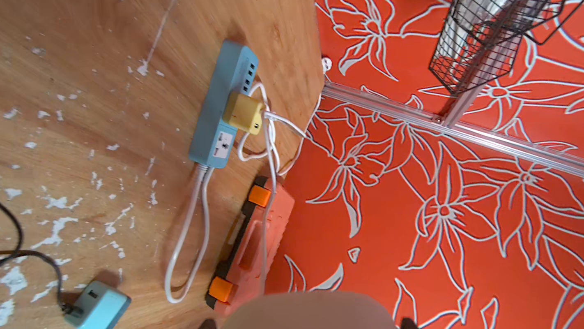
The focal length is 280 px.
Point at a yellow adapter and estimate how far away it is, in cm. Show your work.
Pixel: (243, 109)
Edge pixels: (226, 105), (261, 119)
Size in pixels = √((261 - 226)² + (119 - 105)²) = 38 px
True size ≈ 4.9 cm
Distance = focal length × true size / size in pixels = 280 × 4.9 / 38 = 36.1 cm
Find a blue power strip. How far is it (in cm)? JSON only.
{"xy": [237, 61], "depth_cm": 36.1}
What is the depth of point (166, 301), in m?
0.43
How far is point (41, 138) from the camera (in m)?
0.21
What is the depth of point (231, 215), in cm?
55.0
